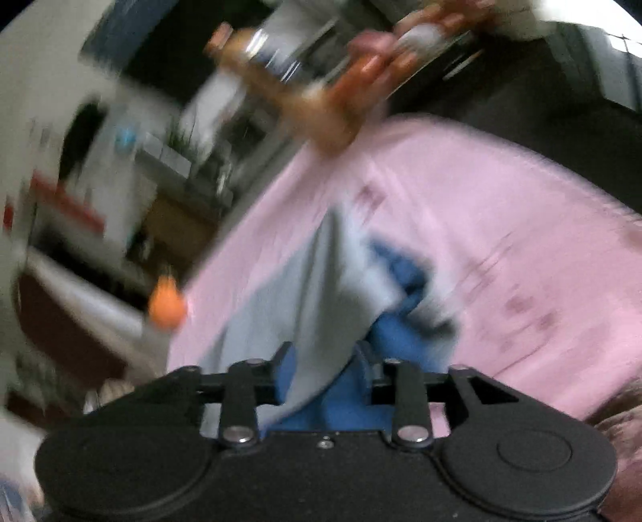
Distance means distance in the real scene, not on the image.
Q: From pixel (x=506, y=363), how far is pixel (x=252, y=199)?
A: 211cm
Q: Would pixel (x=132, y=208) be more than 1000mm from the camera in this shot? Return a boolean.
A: true
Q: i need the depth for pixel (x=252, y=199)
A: 207cm
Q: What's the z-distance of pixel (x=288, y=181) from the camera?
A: 56cm
